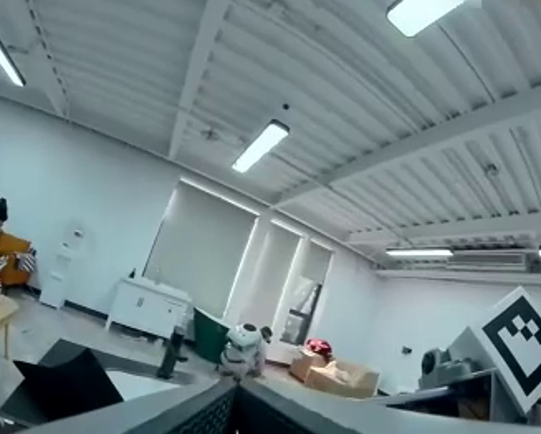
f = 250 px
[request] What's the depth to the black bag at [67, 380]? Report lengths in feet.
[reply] Approx. 1.3 feet.
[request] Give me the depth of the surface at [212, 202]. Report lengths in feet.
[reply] Approx. 14.2 feet.
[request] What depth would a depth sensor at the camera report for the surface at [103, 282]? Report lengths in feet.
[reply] Approx. 10.4 feet.
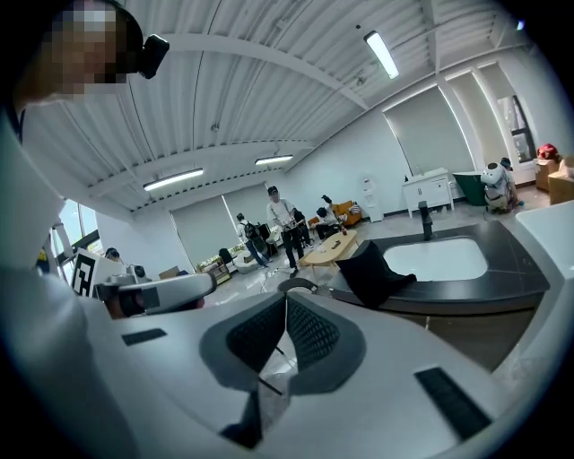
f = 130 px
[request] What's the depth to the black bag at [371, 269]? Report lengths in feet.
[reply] Approx. 1.6 feet.
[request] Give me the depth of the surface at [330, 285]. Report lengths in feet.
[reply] Approx. 1.9 feet.
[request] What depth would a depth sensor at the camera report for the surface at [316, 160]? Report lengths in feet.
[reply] Approx. 14.0 feet.
